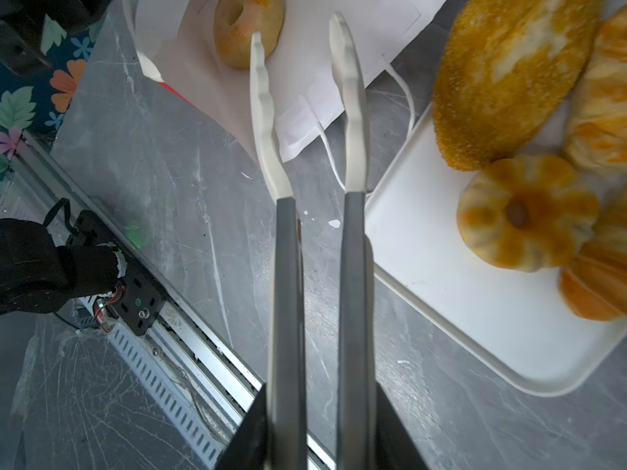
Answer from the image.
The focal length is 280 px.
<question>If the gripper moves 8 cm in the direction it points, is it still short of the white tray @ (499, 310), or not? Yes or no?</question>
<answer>yes</answer>
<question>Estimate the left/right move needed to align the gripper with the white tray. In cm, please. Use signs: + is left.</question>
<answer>-16.3</answer>
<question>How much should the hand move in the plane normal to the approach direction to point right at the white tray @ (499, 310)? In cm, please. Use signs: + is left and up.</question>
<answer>(-16.3, -7.9)</answer>
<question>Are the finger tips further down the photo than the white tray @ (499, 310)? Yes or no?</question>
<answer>yes</answer>
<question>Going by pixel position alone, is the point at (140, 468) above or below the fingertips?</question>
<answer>below</answer>
